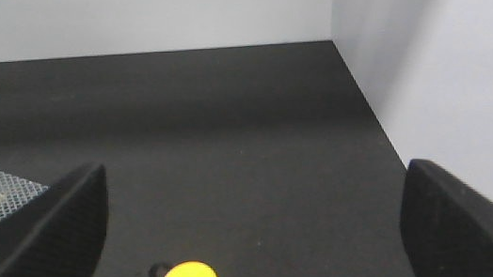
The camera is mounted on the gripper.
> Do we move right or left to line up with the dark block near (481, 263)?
Right
